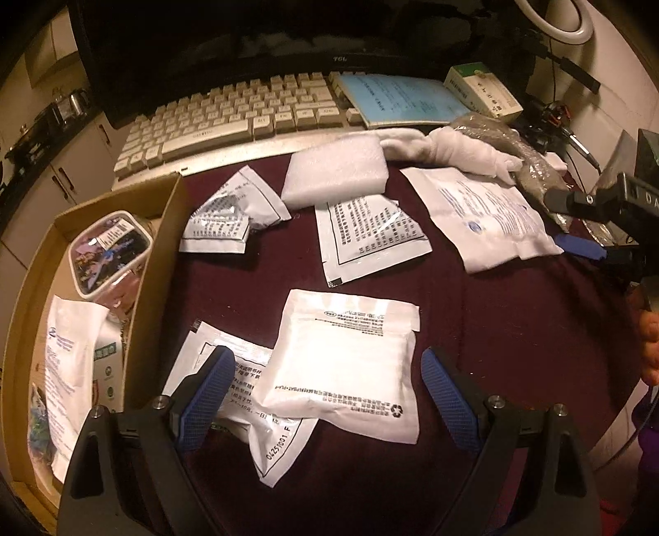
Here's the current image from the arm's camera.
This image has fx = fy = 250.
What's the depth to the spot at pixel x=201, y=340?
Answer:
around 5.0 inches
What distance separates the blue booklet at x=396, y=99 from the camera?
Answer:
around 9.5 inches
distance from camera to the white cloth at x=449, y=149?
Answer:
around 7.9 inches
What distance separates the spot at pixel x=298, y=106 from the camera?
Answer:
around 9.4 inches
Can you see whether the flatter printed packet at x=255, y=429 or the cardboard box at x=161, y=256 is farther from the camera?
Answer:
the cardboard box
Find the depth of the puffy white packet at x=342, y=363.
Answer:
around 4.4 inches
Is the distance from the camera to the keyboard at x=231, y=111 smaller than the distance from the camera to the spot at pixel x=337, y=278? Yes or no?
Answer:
no
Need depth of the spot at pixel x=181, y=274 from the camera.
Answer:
around 6.2 inches
